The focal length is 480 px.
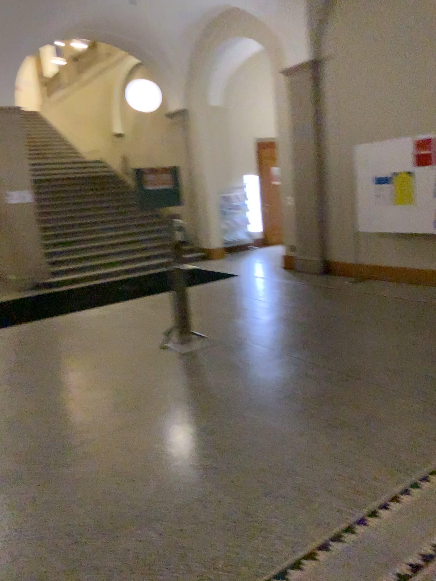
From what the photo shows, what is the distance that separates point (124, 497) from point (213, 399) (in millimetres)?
1205

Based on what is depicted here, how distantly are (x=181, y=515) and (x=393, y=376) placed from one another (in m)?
2.10

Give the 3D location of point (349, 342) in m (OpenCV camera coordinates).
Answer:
(1.24, 0.55, 4.51)

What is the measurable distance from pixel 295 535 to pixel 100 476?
1.16 meters

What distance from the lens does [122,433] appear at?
319 centimetres

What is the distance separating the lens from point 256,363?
4.23m

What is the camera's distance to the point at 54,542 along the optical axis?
7.28 ft

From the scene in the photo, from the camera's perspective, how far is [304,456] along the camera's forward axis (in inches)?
108

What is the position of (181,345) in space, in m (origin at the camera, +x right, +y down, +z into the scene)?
(-0.36, 0.61, 4.85)

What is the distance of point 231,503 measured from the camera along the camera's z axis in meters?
2.38

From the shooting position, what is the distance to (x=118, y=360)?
4613 mm

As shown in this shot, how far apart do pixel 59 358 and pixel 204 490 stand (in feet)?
9.19

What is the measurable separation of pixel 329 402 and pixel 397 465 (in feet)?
2.69

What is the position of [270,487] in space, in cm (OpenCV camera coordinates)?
(27, 105, 248)

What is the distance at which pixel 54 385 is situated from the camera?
413cm

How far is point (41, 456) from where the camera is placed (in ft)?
9.88

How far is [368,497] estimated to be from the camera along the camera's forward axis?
2.35 metres
